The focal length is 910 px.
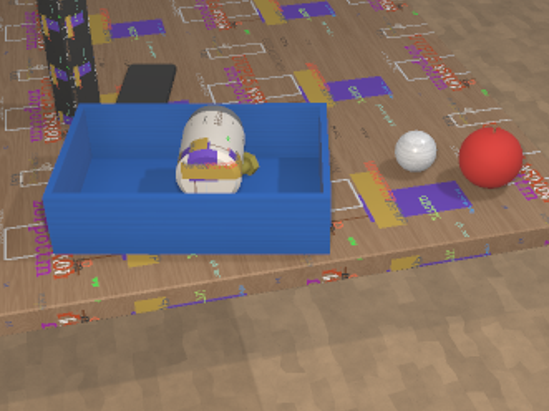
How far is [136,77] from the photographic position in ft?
4.30

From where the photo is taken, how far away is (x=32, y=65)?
1364 millimetres

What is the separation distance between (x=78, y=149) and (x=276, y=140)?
23.8 cm

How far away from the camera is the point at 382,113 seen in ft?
4.05

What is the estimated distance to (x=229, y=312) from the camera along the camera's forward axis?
1.99m

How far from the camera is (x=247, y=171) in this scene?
1107mm

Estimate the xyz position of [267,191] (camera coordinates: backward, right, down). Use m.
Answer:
(-1.081, -0.008, -0.017)

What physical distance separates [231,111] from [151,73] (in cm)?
28.9

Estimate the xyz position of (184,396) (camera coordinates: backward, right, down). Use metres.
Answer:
(-1.791, -0.177, 0.377)

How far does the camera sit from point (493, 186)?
3.485 feet

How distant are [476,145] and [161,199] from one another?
370 millimetres

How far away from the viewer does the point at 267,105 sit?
1103 mm

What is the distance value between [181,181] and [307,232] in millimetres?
154

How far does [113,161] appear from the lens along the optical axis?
1139mm
